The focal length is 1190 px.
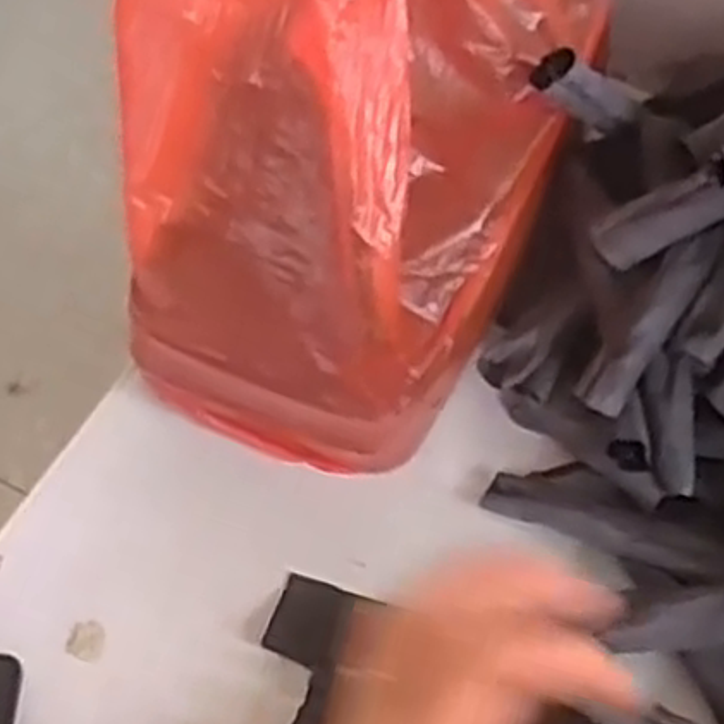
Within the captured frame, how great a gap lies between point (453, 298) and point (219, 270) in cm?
13.8

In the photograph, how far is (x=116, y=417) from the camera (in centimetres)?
76.9

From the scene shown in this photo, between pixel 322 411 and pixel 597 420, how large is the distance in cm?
16.1

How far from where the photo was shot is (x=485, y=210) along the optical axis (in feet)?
2.329

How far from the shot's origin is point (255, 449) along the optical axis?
76.1cm

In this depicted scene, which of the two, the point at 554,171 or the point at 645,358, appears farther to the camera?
the point at 554,171

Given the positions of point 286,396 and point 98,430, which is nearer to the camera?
point 286,396

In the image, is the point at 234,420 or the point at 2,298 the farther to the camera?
the point at 2,298

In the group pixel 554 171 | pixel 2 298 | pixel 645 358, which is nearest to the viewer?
pixel 645 358

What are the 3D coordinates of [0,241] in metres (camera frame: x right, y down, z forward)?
(-0.590, -0.195, 1.958)

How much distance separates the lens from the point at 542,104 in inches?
28.71

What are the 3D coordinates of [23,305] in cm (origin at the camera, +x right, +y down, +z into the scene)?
(-54.7, -9.0, 193.1)

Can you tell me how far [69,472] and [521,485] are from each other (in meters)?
0.287

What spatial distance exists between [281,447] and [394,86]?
0.871 feet

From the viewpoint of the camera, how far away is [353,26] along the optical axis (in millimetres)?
568

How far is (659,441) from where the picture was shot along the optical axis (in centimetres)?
69.8

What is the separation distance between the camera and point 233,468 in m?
0.754

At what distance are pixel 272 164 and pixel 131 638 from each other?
29.6cm

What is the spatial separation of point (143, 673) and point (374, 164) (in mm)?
332

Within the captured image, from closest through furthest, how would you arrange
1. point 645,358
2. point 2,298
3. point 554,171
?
1. point 645,358
2. point 554,171
3. point 2,298

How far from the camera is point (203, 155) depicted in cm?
64.6

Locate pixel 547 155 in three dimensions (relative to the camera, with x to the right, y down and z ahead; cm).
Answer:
(11.3, -12.5, 73.2)

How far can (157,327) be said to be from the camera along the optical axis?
28.14 inches
